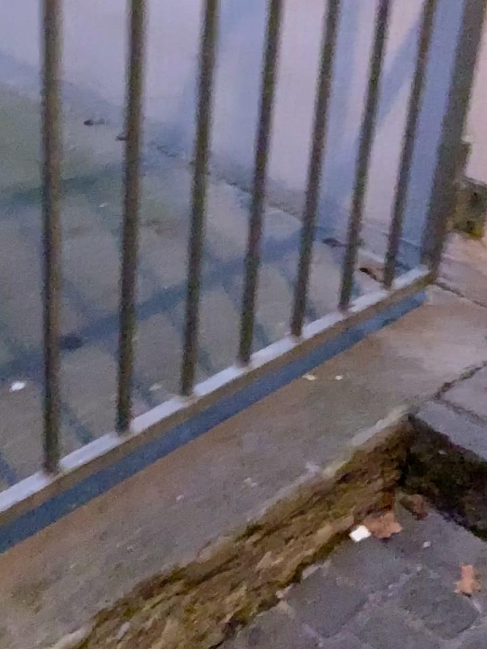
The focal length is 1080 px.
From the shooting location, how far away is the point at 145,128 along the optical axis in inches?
73.9

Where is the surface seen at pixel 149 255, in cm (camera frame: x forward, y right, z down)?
(177, -15, -11)

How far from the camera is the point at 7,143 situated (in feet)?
7.66

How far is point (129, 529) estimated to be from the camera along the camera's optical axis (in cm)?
146

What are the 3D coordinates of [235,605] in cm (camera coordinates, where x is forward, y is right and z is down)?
(158, -1, 39)

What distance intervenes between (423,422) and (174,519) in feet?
1.52

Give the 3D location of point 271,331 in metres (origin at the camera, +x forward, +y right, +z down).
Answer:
(1.93, 0.05, 0.01)

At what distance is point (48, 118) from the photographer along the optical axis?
1061 millimetres

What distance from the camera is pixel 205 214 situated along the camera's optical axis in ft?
6.35

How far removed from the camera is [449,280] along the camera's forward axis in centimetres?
204

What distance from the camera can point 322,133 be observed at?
6.37ft

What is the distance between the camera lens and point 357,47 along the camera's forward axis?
1.87 m

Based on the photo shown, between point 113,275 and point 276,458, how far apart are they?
36 cm

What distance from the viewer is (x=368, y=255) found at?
1999 mm
